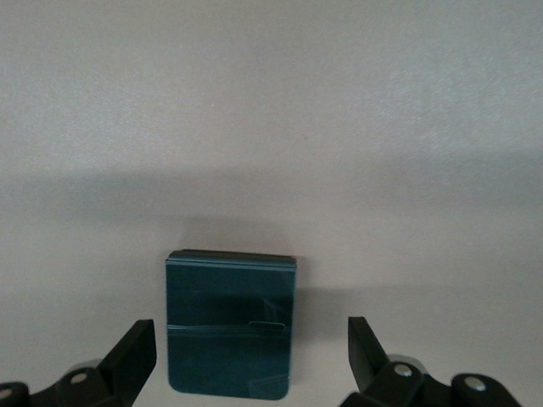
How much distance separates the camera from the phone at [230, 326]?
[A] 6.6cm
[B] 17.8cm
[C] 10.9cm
B
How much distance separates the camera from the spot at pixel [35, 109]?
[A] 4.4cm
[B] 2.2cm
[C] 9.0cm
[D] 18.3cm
D
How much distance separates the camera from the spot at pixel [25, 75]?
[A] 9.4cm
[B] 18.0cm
B
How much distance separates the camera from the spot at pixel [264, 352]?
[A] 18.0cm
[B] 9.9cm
A
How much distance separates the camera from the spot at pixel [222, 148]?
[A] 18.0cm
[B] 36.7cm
A
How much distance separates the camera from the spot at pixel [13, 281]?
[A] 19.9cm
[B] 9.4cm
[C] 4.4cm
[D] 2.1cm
A
